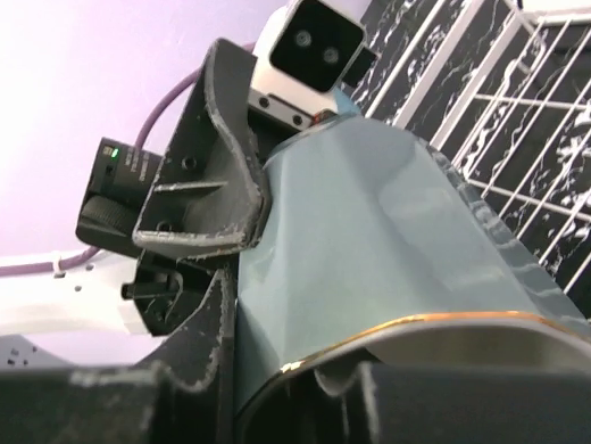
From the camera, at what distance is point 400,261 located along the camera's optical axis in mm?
91

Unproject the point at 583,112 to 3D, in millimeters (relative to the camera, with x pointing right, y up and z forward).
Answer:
(259, 99, 410)

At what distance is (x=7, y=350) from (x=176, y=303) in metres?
0.226

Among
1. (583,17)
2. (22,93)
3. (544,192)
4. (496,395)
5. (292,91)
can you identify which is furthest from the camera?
(22,93)

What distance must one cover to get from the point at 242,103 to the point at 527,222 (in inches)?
12.66

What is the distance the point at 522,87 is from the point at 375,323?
478 millimetres

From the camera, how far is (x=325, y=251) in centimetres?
9.8

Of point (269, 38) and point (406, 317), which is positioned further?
point (269, 38)

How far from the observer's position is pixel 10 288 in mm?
313

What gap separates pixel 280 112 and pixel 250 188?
10.8 centimetres

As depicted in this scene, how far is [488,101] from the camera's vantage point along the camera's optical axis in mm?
501

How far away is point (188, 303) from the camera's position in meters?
0.300

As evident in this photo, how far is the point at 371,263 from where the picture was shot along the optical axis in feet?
0.300

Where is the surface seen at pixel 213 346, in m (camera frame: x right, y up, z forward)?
(-0.016, -0.024, 0.085)

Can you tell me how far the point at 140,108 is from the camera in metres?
0.728

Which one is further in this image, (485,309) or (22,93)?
(22,93)

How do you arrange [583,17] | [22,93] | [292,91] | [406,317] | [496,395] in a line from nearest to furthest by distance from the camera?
1. [496,395]
2. [406,317]
3. [292,91]
4. [583,17]
5. [22,93]

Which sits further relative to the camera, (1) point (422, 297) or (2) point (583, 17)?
(2) point (583, 17)

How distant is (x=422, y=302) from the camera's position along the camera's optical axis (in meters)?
0.082

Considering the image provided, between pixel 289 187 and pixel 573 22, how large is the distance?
461 mm

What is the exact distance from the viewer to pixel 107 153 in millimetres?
248

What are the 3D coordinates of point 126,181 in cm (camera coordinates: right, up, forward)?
(-9.6, 2.3, 24.8)

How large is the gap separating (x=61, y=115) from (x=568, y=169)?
0.679 meters
